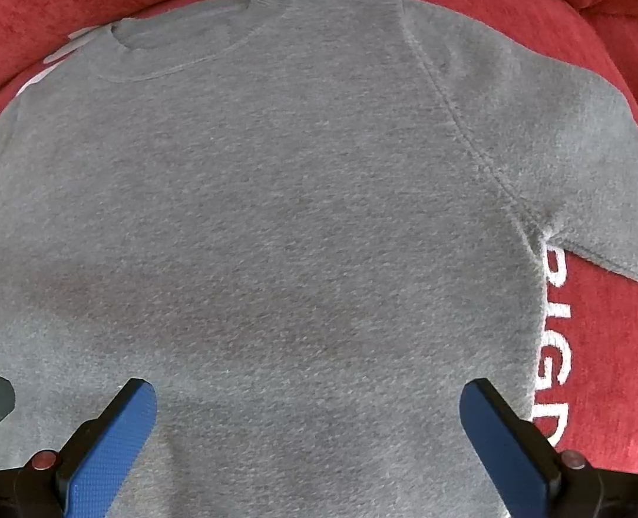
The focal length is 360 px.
**distance camera the spot at column 270, row 191**
The camera is separated from the spot at column 270, row 191 by 0.192 meters.

**how far away is the spot at column 461, row 149 from the camera in this shot**
Seen from the camera, the spot at column 461, row 149 lies at a depth of 0.189 meters.

**The spot at column 184, row 336 is how far from the camera?**
Measured from the camera, the spot at column 184, row 336 is 0.175 meters away.

**Give me the range from the camera to the spot at column 591, row 456.**
Measured from the camera, the spot at column 591, row 456 is 0.162 meters away.

